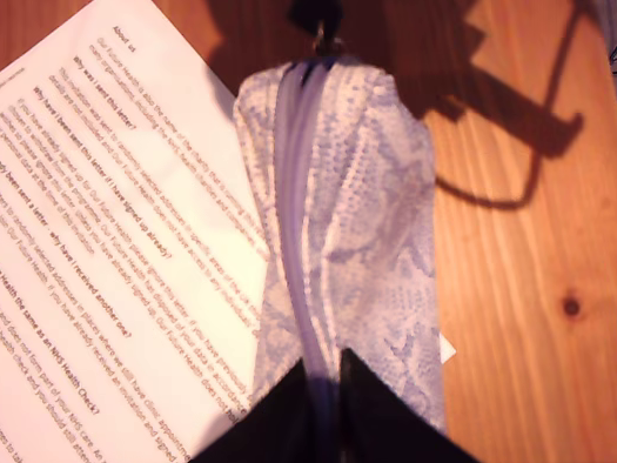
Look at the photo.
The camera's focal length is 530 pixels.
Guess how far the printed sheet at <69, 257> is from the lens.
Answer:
Roughly 21.2 cm.
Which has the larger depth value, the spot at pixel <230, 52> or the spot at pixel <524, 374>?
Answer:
The spot at pixel <230, 52>.
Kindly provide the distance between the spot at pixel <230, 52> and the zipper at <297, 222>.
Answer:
roughly 13.8 cm
